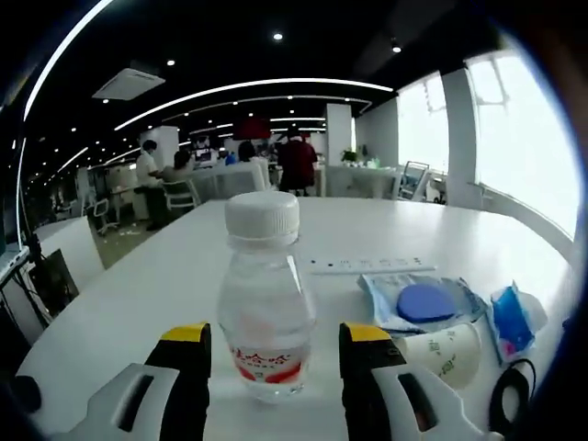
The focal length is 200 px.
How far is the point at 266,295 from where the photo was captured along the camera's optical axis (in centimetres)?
8.2

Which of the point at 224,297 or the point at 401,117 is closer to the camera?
the point at 224,297

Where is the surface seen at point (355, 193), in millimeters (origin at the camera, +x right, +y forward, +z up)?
(403, 1027, 227)

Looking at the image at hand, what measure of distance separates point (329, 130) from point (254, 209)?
535.9 cm

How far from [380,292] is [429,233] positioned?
1.048ft

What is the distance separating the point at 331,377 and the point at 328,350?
0.113 ft

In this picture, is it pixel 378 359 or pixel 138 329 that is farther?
pixel 138 329

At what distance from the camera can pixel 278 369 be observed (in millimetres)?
91

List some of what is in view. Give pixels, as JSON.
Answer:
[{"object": "water bottle", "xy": [264, 312]}]

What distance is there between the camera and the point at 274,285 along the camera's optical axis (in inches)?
3.25

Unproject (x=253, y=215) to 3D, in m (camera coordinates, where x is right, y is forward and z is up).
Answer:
(-0.011, 0.073, 0.007)

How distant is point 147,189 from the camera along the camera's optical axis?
8.906ft

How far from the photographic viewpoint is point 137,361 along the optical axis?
153mm

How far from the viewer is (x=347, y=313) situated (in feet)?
0.757

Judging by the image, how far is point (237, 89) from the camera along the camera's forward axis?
3.490 meters

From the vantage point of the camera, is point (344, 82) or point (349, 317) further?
point (344, 82)

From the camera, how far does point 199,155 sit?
3258 millimetres

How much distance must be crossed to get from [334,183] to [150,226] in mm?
3200
